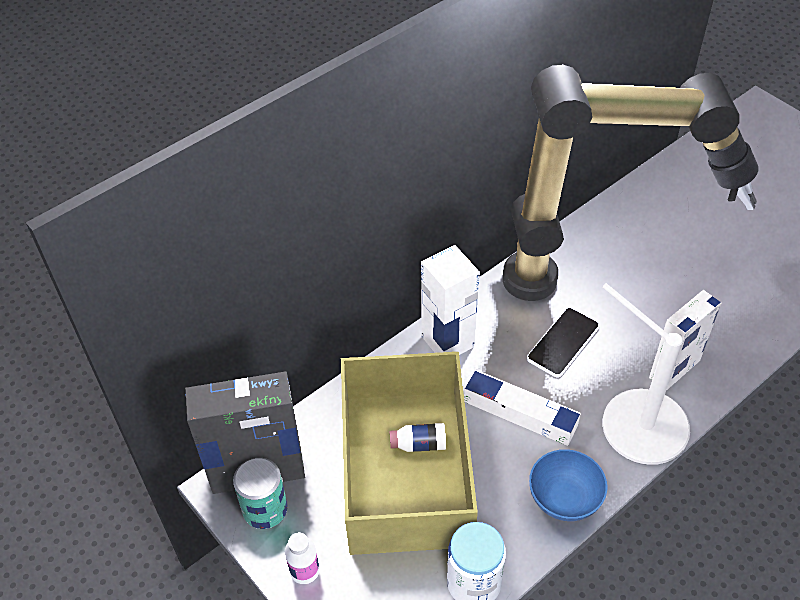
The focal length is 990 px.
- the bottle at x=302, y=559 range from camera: 1.50 m.
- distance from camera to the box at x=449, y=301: 1.68 m.
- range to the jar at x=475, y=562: 1.43 m.
